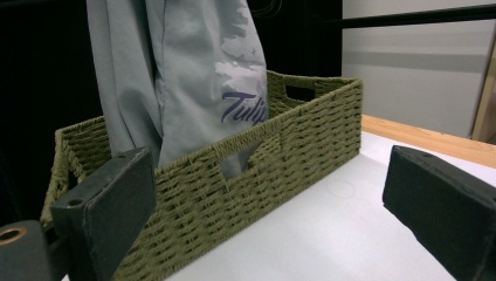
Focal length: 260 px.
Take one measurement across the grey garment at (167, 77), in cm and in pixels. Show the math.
Real span ≈ 16.9 cm
Edges: (99, 85), (264, 67)
Apparent span = √((264 - 99)² + (85 - 67)²) = 166 px
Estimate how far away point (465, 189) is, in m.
0.067
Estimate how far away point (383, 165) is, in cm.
36.0
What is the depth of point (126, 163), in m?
0.078
